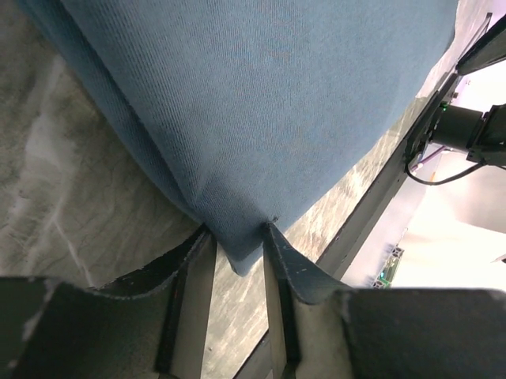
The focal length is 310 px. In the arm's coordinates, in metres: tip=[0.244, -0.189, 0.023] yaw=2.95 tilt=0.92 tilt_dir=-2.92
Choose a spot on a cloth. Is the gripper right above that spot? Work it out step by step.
Cloth: at (245, 104)
Where the gripper would land: (238, 227)
Gap right in the picture ≈ 0.007 m
Gap up in the picture ≈ 0.058 m
Picture right, in the arm's axes = (cos(yaw), sin(yaw)) = (cos(2.95), sin(2.95)) = (-0.982, 0.190)
Picture up, in the arm's axes = (-sin(yaw), cos(yaw)) = (-0.190, -0.982)
Move = gap right · picture right + gap up · picture up = 0.007 · (-0.982, 0.190) + 0.058 · (-0.190, -0.982) = (-0.018, -0.056) m
Goal = tip + move = (0.244, -0.189) + (-0.018, -0.056) = (0.226, -0.245) m
Distance to move = √((-0.018)² + (-0.056)²) = 0.059 m
Lined up (within 0.02 m)? 0.059 ≥ 0.02, so no
